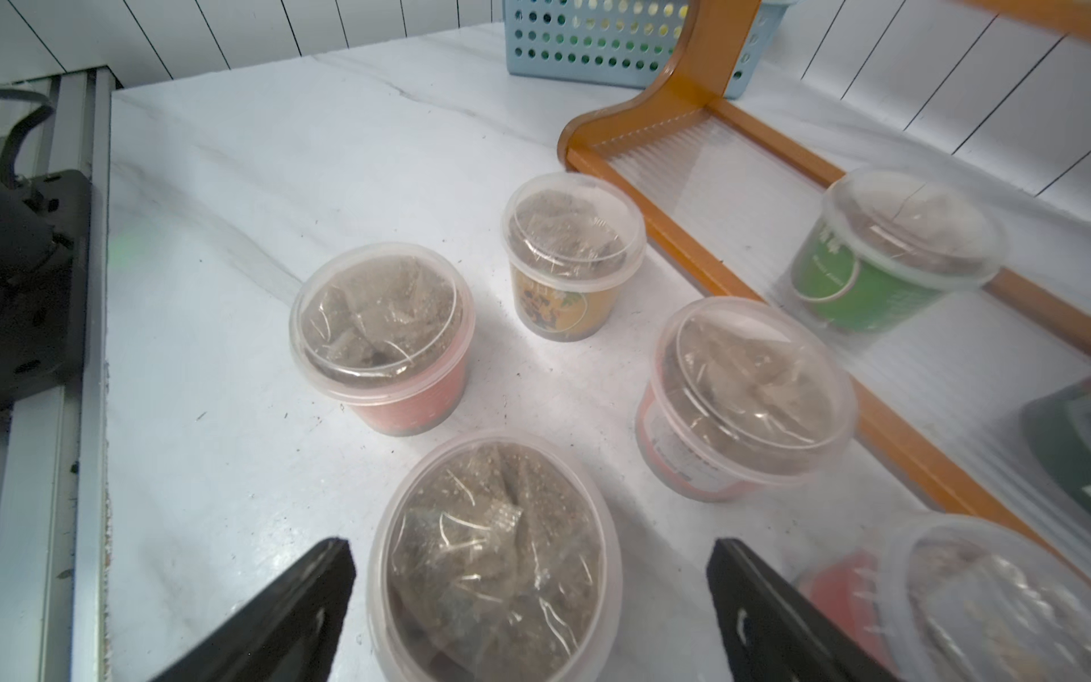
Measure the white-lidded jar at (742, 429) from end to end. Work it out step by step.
Physical size ≈ 8.6 cm
Endpoints: (722, 501), (777, 311)
Apparent size = √((777 - 722)² + (501 - 311)²) = 198 px
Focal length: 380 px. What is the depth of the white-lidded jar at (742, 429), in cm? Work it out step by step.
Depth = focal length × physical size / apparent size = 380 × 8.6 / 198 = 16.5 cm
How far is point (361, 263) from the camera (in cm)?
18.4
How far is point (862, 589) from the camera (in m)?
0.122
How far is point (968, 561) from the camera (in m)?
0.124
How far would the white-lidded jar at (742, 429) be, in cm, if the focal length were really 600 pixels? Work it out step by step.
Depth = focal length × physical size / apparent size = 600 × 8.6 / 198 = 26.1 cm
